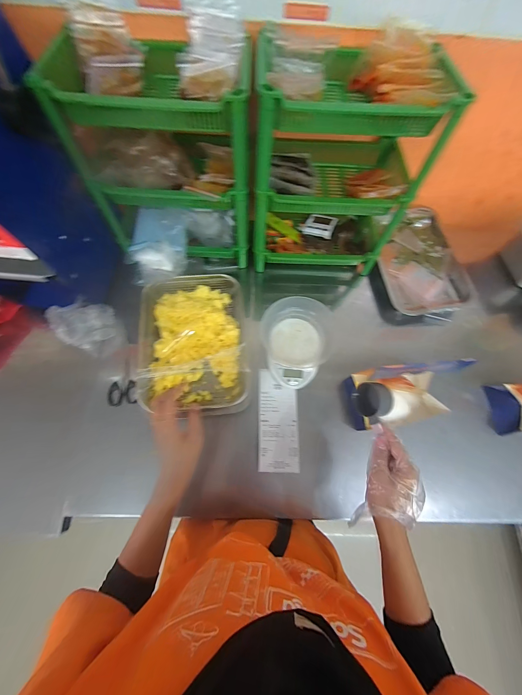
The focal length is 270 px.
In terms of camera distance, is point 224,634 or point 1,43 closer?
point 224,634

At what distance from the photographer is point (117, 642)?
22.2 cm

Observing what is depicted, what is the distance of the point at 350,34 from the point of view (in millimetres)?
427

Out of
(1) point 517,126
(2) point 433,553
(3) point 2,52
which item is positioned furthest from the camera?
(2) point 433,553

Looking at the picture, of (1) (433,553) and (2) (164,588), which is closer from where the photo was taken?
(2) (164,588)

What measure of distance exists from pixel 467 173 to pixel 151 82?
2.386 ft

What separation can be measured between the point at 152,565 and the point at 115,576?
0.149 feet

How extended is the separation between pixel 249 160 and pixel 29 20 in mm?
464

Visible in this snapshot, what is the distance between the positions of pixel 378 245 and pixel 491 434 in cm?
46.6

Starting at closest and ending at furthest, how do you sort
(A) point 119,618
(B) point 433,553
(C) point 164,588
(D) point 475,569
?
(A) point 119,618
(C) point 164,588
(D) point 475,569
(B) point 433,553

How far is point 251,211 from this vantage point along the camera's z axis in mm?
525

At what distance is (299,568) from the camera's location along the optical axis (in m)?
0.33

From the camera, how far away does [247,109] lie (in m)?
0.37

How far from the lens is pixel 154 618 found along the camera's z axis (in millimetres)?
243

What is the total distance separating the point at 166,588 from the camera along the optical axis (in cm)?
28.3

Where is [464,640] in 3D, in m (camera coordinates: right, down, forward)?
(0.919, 1.323, 1.209)

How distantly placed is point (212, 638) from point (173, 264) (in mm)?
556

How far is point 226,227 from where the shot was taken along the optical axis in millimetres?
657

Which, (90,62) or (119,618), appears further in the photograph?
(90,62)

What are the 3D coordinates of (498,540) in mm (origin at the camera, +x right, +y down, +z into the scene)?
(1085, 882, 1223)

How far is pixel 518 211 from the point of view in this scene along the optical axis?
2.430 feet

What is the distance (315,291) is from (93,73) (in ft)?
1.93

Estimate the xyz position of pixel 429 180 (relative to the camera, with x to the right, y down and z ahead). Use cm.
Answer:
(44.1, -44.0, 70.3)
